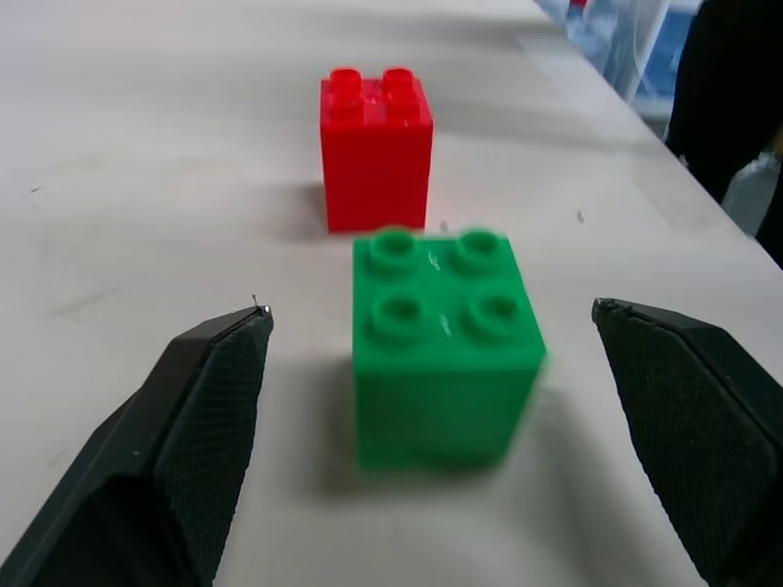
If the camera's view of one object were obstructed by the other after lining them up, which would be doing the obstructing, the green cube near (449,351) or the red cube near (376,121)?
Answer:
the green cube
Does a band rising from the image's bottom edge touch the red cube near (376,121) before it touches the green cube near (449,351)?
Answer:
no
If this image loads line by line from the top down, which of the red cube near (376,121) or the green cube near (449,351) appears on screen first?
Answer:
the red cube
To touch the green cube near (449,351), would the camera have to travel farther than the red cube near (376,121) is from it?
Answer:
no
